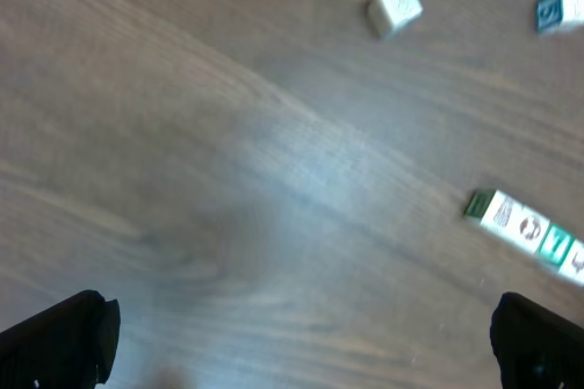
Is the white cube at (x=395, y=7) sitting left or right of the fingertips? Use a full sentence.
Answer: Aligning the TCP with the white cube at (x=395, y=7) requires a shift to the right.
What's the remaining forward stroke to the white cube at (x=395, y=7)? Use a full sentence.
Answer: The forward distance from the fingertips along the tool axis to the white cube at (x=395, y=7) is 272 mm.
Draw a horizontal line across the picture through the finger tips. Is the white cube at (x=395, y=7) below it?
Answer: No.
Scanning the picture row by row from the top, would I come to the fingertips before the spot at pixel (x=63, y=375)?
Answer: Yes.
